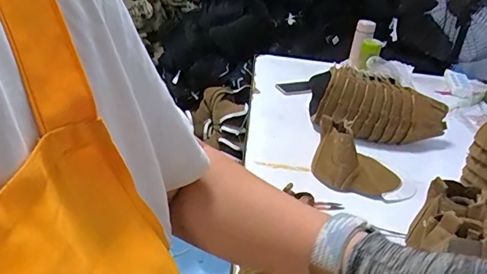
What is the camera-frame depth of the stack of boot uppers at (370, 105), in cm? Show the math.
Opposite edges: (311, 91), (446, 128)
Real span across the line of sight ≈ 39.9 cm
Span in the image = √((446 - 311)² + (128 - 91)²) = 140 px
Focal length ≈ 430 px
Distance from the camera = focal length × real span / span in the image = 430 × 39.9 / 140 = 122.5 cm
